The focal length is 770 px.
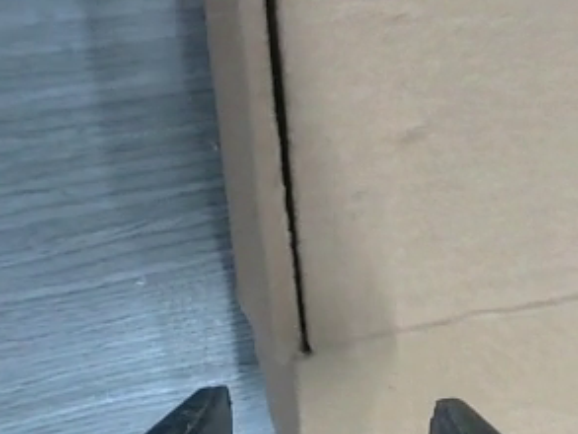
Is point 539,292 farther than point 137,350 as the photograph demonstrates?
No

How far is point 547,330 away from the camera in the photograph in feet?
0.546

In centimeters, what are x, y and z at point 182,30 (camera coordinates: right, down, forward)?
(-2.7, -4.7, 20.8)

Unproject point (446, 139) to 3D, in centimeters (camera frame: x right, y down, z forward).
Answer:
(3.2, -1.5, 15.6)

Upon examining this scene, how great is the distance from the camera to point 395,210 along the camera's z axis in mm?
152

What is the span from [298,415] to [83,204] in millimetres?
94

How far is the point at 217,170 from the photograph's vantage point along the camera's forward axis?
8.56 inches

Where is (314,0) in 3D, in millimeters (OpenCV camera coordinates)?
(5, -39, 146)

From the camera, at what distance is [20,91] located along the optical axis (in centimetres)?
20.2

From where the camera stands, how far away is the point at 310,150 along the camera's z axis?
0.146 m

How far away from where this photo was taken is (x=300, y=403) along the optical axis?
0.481ft

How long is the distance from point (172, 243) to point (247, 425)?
0.062 meters

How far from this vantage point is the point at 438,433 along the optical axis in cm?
12.9

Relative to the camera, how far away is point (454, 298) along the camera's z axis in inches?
6.19

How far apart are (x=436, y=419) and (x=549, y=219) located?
56mm

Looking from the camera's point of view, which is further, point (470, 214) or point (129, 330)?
point (129, 330)

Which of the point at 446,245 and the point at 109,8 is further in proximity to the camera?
the point at 109,8

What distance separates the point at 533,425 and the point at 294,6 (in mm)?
103

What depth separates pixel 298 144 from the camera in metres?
0.145

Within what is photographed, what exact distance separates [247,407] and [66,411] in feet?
0.174

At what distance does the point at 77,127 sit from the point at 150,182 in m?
0.023
